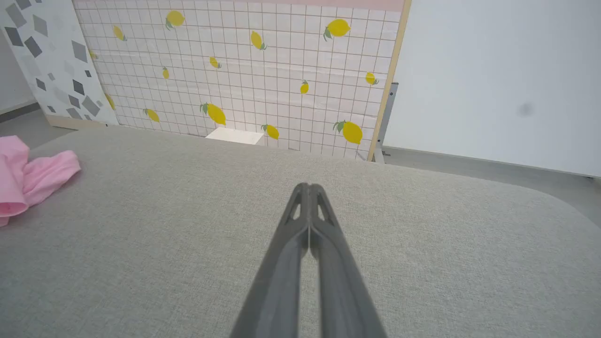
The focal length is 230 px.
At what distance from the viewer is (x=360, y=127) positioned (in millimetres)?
827

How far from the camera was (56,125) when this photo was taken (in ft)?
3.94

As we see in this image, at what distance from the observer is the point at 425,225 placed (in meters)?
0.29

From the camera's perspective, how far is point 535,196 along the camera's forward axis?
14.43 inches

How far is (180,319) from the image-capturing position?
19.2 cm

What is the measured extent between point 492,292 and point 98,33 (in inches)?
52.36

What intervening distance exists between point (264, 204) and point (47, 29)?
1317 mm

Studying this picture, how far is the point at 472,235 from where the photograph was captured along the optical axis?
0.927ft

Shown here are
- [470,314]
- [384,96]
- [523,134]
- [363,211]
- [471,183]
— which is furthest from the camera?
[523,134]

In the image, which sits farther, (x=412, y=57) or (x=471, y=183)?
(x=412, y=57)

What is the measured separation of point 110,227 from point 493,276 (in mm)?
427

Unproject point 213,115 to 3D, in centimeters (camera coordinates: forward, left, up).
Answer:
(94.4, 34.8, 21.8)

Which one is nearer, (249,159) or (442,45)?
(249,159)

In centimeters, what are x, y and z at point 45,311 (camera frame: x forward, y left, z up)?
(18.8, 22.2, -12.6)

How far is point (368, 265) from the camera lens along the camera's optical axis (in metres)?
0.24

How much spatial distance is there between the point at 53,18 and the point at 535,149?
1.99 metres

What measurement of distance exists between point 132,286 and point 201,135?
876 millimetres

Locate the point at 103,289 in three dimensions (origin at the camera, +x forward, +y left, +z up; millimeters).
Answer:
(206, 180, -111)

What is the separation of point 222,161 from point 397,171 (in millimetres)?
295

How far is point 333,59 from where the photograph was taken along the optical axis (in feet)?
2.40

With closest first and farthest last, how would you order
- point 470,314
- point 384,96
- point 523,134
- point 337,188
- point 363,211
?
point 470,314
point 363,211
point 337,188
point 384,96
point 523,134

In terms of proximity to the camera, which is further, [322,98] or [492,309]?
[322,98]

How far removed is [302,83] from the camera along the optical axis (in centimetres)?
79.3
